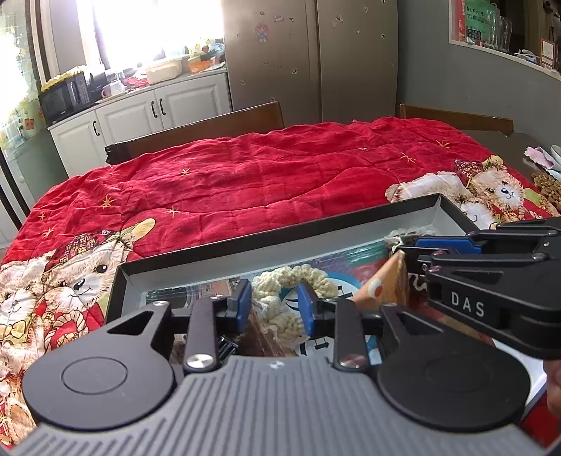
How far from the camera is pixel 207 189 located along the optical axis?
33.5cm

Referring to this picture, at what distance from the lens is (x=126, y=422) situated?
3.4 centimetres

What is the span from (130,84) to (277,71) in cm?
103.8

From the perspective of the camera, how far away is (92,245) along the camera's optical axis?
265 millimetres

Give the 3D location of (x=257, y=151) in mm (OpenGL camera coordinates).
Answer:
(-33, 114, -404)

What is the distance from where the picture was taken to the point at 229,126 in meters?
0.58

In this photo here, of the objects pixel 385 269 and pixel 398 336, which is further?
pixel 385 269

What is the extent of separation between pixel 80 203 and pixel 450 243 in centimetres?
47.1

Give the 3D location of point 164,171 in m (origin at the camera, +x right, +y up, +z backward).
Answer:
(-0.178, 0.081, -0.380)

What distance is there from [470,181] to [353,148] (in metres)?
0.20

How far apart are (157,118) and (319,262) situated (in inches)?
62.25

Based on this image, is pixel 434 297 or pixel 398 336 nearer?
pixel 398 336

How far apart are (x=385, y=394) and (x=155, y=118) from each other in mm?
1714

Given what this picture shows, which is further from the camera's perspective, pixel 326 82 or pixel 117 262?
pixel 326 82

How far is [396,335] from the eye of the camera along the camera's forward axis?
0.07 metres

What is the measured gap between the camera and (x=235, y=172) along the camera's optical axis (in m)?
0.35

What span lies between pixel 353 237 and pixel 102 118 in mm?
1756

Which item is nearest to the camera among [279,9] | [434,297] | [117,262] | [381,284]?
[434,297]

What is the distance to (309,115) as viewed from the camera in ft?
4.04

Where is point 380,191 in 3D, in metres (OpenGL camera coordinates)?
(0.126, 0.038, -0.302)

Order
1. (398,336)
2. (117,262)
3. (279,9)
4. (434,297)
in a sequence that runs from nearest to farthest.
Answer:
1. (398,336)
2. (434,297)
3. (117,262)
4. (279,9)

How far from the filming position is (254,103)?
45.62 inches

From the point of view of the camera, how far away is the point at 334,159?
1.221ft
